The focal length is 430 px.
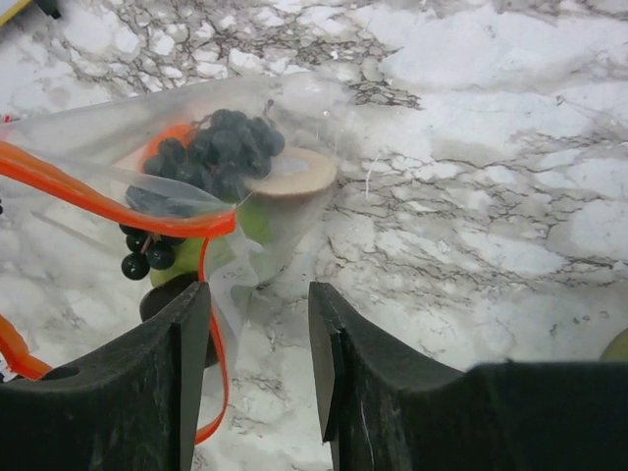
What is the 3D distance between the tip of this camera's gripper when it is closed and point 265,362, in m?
0.230

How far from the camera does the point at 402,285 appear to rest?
0.348 m

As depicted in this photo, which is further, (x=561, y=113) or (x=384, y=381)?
(x=561, y=113)

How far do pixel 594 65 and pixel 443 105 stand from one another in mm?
114

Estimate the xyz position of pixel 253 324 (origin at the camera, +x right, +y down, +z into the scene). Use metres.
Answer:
(-0.053, 0.077, 0.364)

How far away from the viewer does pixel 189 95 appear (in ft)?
1.266

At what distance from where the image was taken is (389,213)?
35.7cm

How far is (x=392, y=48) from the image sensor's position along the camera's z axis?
1.220 ft

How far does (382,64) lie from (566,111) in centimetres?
14.9

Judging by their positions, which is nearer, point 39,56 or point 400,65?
point 400,65

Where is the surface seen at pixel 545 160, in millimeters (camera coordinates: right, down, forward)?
(178, -58, 343)

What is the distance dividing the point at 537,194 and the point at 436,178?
7.6 cm

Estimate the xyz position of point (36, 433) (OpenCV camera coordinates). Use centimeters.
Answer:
(-2.9, 2.1, 4.2)

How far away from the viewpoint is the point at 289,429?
34.9cm

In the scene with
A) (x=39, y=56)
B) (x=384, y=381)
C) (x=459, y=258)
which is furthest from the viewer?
(x=39, y=56)

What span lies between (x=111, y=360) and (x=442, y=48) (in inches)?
14.57

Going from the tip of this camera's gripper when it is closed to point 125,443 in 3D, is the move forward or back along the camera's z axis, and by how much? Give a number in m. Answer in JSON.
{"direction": "back", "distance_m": 0.089}

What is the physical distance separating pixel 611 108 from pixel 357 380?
36.9 cm

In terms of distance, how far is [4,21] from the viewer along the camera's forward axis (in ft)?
1.367

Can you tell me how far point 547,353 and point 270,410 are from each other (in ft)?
0.718

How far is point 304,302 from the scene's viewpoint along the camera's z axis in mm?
359

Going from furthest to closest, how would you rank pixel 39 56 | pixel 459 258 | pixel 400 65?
pixel 39 56 → pixel 400 65 → pixel 459 258

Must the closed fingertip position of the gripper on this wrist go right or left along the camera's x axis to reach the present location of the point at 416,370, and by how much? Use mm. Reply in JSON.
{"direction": "right", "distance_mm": 36}

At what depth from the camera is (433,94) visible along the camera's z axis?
1.188 ft

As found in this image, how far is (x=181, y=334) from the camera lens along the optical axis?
0.310 feet

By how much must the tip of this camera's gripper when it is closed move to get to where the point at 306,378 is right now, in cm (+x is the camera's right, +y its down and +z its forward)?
(1.2, 9.9, 20.4)

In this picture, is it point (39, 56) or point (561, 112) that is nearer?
point (561, 112)
